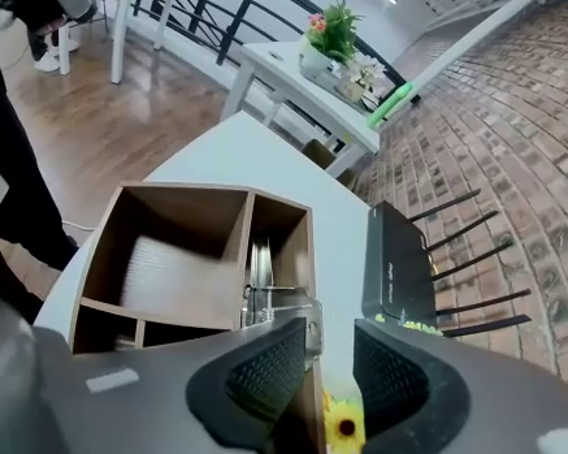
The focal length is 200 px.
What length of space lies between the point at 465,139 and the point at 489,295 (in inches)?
24.25

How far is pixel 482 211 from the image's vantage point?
1.140ft

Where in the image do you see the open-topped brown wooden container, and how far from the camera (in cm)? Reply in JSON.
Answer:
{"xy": [207, 198], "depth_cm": 15.7}

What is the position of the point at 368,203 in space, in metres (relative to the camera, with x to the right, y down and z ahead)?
(0.441, -0.126, 0.962)

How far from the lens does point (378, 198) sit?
892 millimetres

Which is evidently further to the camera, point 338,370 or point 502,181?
point 502,181

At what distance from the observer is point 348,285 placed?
0.29 m

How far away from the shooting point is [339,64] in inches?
22.46

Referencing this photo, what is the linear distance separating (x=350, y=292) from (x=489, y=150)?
0.66 m

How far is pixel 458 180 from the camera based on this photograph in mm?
472

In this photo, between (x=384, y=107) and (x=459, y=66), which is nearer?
(x=384, y=107)

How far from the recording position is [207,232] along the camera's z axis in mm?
195

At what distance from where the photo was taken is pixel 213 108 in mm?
1434

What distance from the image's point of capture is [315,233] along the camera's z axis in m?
0.31

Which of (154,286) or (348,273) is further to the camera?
(348,273)

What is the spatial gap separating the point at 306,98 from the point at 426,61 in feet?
7.02

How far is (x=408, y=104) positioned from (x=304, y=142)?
953 mm

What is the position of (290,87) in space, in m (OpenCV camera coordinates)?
(0.002, -0.458, 0.575)
